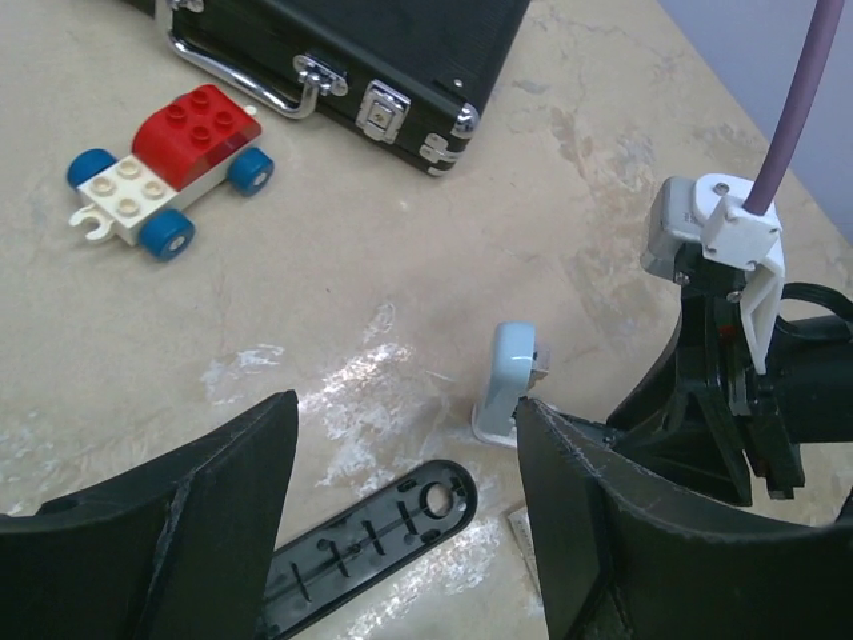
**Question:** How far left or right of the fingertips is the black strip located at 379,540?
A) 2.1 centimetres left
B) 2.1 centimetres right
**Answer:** A

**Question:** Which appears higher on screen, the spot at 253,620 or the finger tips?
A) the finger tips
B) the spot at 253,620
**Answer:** A

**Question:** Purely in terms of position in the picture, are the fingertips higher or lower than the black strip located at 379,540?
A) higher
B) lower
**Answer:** A

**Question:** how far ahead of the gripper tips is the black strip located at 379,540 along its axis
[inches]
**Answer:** 0.6 inches

